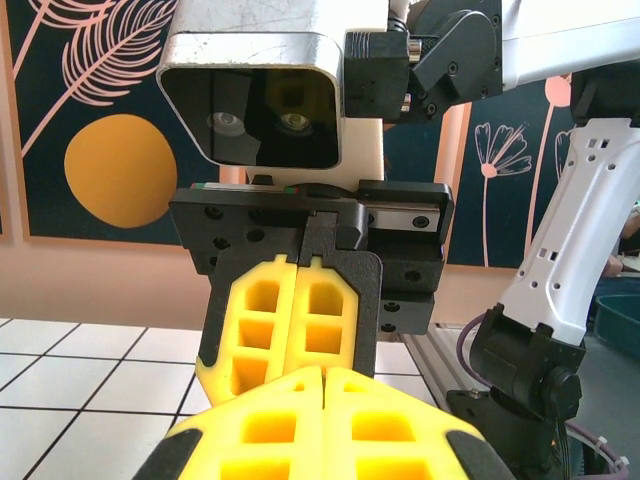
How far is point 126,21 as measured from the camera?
22.88 inches

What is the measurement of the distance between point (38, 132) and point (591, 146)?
0.732m

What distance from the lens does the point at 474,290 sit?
70.1 centimetres

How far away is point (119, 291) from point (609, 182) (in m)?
0.689

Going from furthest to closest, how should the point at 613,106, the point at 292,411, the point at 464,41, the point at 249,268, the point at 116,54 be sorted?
the point at 116,54
the point at 613,106
the point at 464,41
the point at 249,268
the point at 292,411

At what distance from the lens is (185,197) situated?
0.456 ft

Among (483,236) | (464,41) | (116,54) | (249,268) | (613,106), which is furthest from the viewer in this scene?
(483,236)

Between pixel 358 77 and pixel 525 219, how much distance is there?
67.8 centimetres

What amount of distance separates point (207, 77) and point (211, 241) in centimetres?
6.9

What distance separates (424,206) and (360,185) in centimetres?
2.4

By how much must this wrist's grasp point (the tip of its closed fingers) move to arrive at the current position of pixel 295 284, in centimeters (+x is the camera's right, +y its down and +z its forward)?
(-0.8, -2.2, 2.5)

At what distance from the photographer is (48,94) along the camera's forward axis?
59.9cm

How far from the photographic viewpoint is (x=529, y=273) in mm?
359

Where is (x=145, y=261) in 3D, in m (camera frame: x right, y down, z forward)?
(-0.290, 0.032, 0.663)

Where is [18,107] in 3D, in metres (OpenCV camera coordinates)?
(-0.460, -0.207, 0.601)

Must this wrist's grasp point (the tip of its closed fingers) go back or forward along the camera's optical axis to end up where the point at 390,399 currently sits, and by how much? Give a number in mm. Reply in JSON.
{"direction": "back", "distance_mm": 19}

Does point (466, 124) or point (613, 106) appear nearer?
point (613, 106)

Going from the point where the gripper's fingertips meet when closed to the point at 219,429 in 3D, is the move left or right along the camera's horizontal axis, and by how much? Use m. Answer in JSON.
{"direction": "left", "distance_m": 0.018}

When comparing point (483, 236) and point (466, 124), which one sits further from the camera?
point (483, 236)

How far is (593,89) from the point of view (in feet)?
1.121

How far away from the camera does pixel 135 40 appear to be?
0.588 meters

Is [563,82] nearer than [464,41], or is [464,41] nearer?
[464,41]

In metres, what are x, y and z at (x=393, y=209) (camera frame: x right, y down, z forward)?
(0.027, -0.012, 0.144)

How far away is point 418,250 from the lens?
0.152 metres

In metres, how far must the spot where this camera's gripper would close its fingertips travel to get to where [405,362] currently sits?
0.513

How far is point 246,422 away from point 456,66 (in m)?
0.197

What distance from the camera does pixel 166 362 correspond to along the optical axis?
1.690ft
